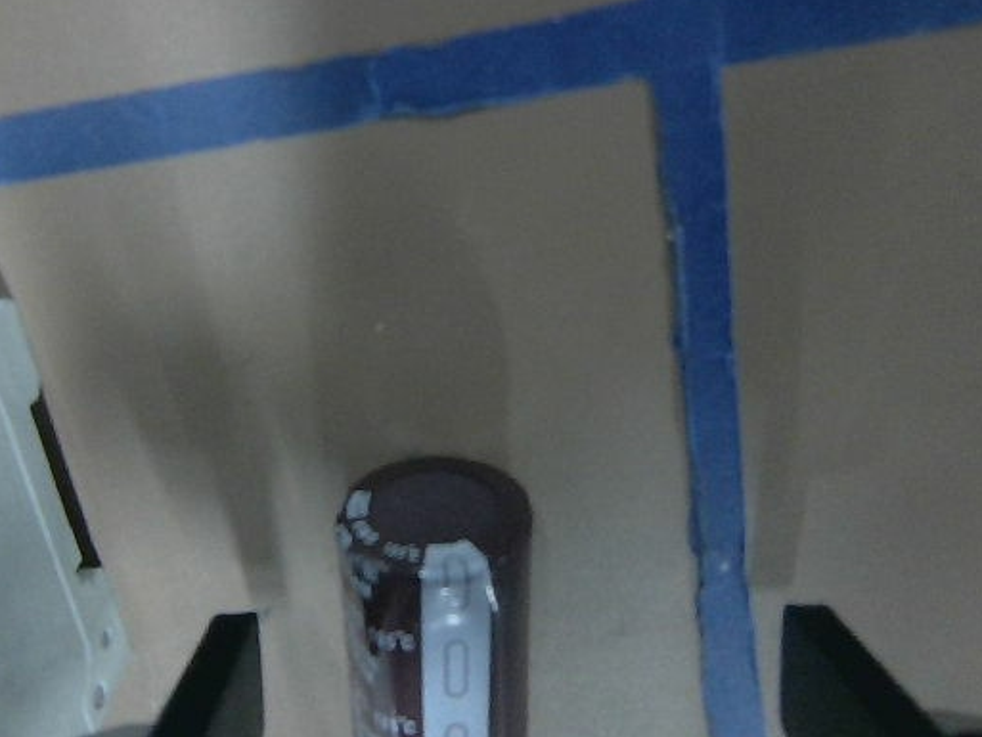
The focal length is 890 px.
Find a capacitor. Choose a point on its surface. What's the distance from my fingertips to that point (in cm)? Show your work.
Where the fingertips would meet: at (514, 633), depth ≈ 16.0 cm
Capacitor: at (433, 531), depth ≈ 13.1 cm
Ahead = object depth − fingertip depth = 13.1 − 16.0 = -2.9 cm
Right of the fingertips ≈ -1.4 cm
Down from the fingertips ≈ -2.6 cm
Straight-line distance = √(ahead² + right² + down²) = √((-2.9)² + (-1.4)² + (-2.6)²) = 4.1 cm
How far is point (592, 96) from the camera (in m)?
0.126
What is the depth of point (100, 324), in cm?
14.4
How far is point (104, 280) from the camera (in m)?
0.141
